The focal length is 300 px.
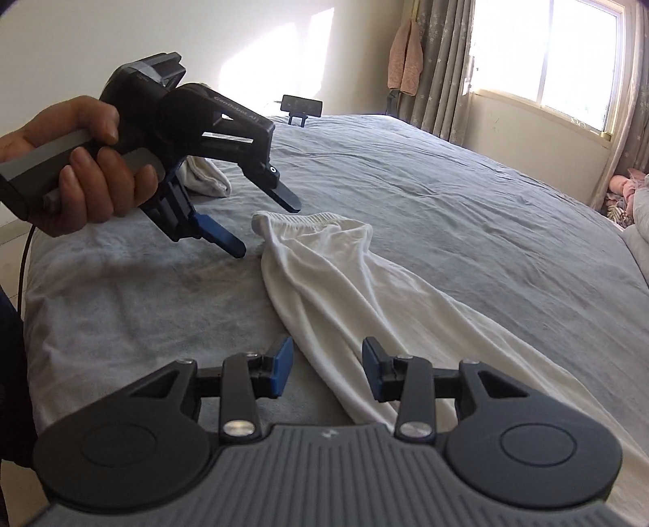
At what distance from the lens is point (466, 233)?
1.397ft

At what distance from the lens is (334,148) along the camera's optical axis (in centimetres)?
79.5

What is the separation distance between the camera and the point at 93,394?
0.132 metres

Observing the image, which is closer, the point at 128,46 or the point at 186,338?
the point at 186,338

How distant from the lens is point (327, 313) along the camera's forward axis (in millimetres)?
209

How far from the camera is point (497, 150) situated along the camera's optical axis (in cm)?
210.8

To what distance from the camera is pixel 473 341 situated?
0.642 ft

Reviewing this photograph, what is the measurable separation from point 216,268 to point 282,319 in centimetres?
9.4

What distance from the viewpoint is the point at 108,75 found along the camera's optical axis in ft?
3.354

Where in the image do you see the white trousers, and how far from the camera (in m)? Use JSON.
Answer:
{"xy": [324, 283], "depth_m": 0.239}

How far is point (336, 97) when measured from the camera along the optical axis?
7.046 feet

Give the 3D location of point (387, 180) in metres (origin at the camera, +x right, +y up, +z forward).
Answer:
(0.122, 0.181, 0.590)

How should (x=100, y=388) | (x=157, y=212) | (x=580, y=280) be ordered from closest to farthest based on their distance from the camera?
(x=100, y=388) < (x=157, y=212) < (x=580, y=280)

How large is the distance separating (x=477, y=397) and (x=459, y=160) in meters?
1.153

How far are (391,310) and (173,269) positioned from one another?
196mm

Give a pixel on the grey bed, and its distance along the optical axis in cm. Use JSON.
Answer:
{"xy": [466, 210], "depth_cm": 51.5}

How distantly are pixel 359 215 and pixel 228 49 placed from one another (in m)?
1.703

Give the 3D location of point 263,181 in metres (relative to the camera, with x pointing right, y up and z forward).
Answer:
(-0.046, 0.064, 0.212)

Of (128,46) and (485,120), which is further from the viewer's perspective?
(485,120)
